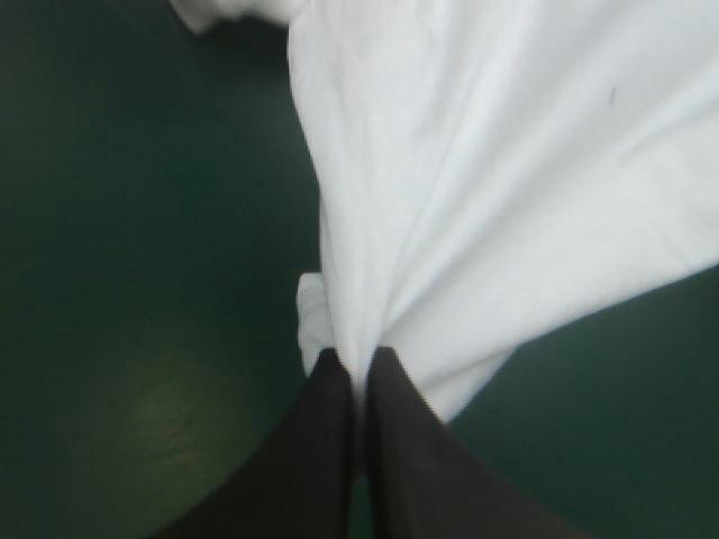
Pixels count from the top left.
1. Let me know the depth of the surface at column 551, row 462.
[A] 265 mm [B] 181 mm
[A] 265 mm
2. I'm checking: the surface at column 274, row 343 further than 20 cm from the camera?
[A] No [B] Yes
[B] Yes
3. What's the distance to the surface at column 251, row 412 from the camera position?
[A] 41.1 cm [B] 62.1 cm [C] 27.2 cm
[C] 27.2 cm
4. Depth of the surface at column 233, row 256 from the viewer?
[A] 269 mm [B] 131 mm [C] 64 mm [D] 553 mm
[A] 269 mm
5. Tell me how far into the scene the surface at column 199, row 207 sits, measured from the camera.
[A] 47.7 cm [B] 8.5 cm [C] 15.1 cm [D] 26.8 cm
[D] 26.8 cm
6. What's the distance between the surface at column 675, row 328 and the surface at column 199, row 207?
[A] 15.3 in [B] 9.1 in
[B] 9.1 in
